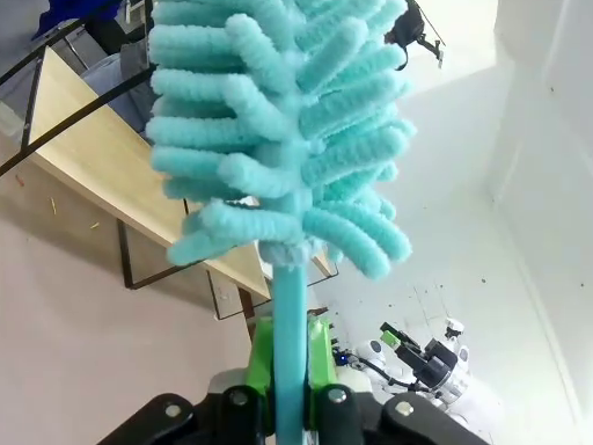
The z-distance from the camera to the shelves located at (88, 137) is 53.5 centimetres.
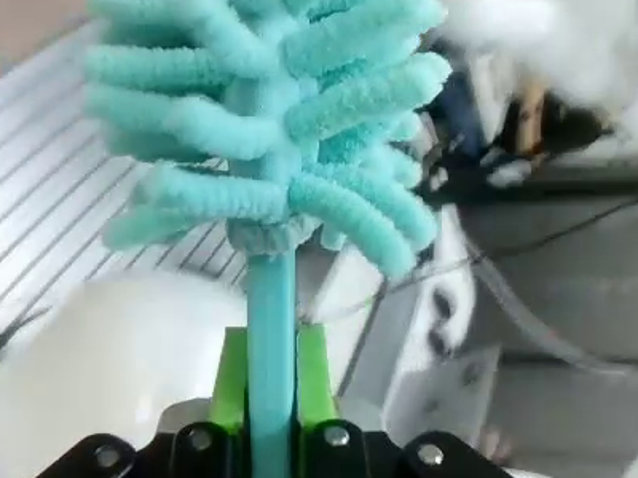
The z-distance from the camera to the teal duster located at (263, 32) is 9.5 centimetres.
